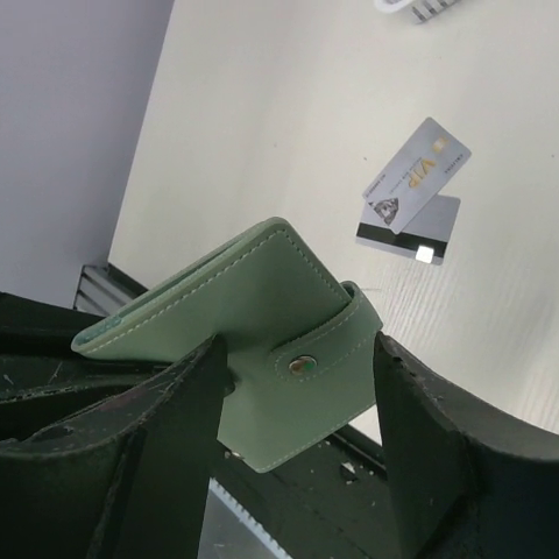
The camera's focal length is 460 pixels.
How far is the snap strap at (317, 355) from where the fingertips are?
Looks like 0.012m.

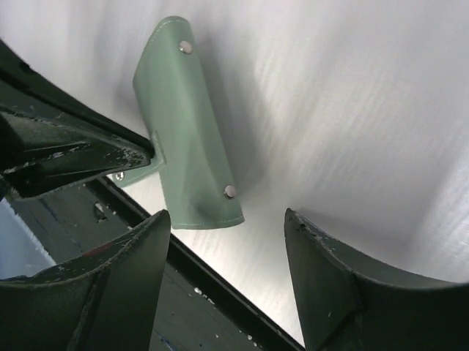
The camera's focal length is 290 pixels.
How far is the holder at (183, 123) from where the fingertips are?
Looks like 0.052m.

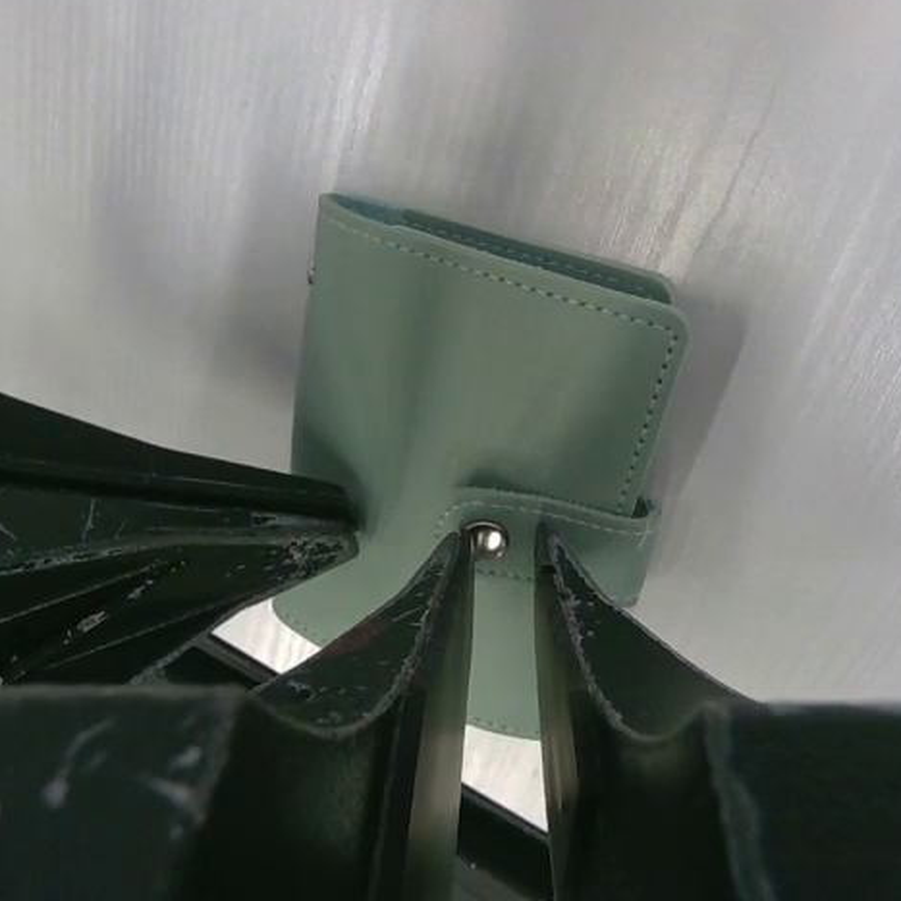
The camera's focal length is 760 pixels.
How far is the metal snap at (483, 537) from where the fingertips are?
Looks like 0.005m.

